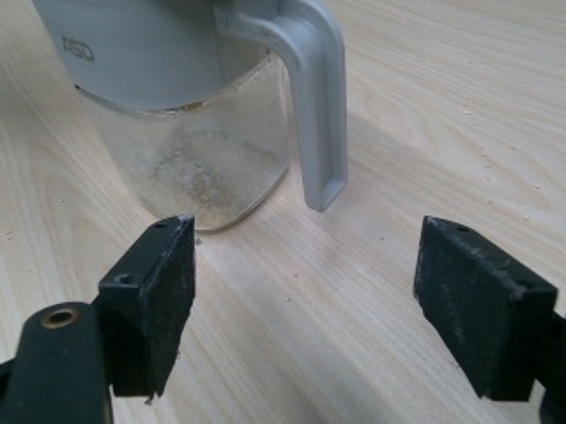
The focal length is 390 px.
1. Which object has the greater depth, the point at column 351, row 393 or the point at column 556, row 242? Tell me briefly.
Farther: the point at column 556, row 242
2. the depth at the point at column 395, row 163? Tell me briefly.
About 20.2 cm.
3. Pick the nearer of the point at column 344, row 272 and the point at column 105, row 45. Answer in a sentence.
The point at column 105, row 45 sits closer.
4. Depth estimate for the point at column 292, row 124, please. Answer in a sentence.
It's roughly 22.7 cm from the lens.
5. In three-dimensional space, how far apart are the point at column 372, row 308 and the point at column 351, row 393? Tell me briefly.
3.3 cm or so.
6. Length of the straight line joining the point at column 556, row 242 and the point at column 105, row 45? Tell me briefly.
Close to 18.6 cm.
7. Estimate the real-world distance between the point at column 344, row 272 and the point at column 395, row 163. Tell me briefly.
approx 7.3 cm
